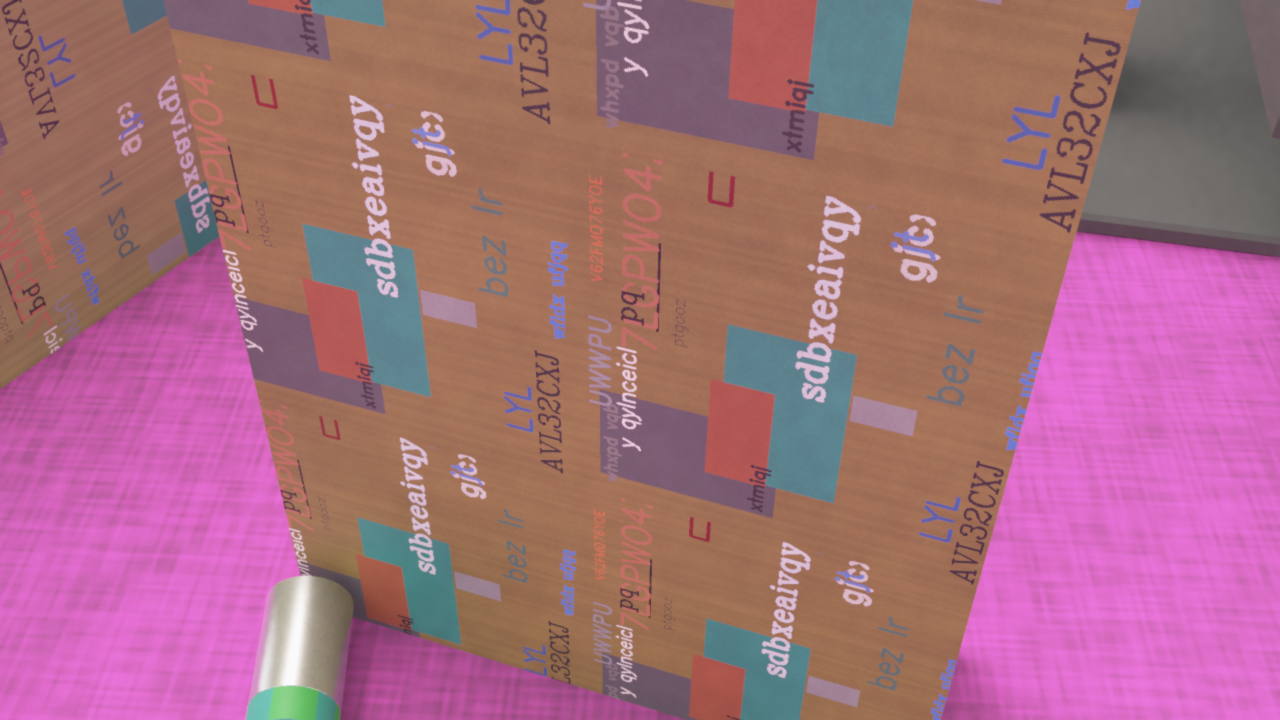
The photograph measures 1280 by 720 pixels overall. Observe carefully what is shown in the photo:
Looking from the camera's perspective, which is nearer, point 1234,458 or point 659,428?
point 659,428

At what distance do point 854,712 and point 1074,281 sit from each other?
0.253m

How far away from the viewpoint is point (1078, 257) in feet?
1.898

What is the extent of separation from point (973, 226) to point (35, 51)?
34.2cm

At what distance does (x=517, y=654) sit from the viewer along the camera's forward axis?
0.421 meters

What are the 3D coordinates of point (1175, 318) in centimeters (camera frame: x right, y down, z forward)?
(21.0, -1.6, 55.1)

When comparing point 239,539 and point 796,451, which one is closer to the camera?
point 796,451

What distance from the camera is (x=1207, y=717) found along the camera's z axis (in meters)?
0.417

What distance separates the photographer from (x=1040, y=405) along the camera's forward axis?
0.514 metres

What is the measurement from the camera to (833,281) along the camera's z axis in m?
0.289

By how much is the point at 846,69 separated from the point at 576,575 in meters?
0.179

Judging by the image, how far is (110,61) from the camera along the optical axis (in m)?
0.498

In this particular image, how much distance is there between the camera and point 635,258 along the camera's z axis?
0.996ft

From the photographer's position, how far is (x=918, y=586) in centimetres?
34.1

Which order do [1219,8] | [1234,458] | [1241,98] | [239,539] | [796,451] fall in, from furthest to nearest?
[1219,8] → [1241,98] → [1234,458] → [239,539] → [796,451]

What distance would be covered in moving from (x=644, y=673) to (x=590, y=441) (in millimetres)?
92

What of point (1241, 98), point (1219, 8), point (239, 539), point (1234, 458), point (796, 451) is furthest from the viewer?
point (1219, 8)

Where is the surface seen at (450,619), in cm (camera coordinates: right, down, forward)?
(-5.7, 7.8, 42.1)

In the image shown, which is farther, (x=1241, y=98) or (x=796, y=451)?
(x=1241, y=98)

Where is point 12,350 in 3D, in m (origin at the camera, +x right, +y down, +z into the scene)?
(-0.228, -0.003, 0.510)

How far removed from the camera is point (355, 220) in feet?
1.066

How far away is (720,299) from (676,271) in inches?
0.44

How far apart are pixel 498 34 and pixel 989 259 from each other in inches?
4.17
